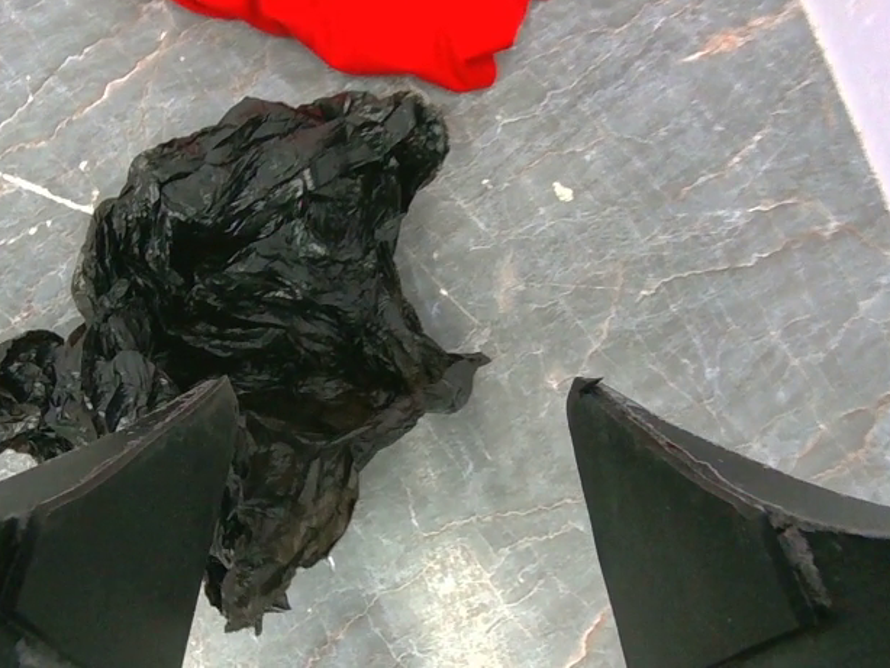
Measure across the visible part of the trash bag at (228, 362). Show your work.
Real size: about 12.4 cm
Opposite edges: (89, 230), (359, 486)
Size in the image = sqrt((359 - 89)^2 + (486 - 230)^2) = 372 px
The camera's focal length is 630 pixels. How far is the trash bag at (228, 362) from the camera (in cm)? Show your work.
Depth = focal length * real size / size in the image = 630 * 12.4 / 372 = 21.0 cm
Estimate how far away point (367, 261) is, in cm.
22.3
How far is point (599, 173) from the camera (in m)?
0.282
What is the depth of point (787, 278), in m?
0.279
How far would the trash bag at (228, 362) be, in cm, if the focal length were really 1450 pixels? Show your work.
Depth = focal length * real size / size in the image = 1450 * 12.4 / 372 = 48.3 cm
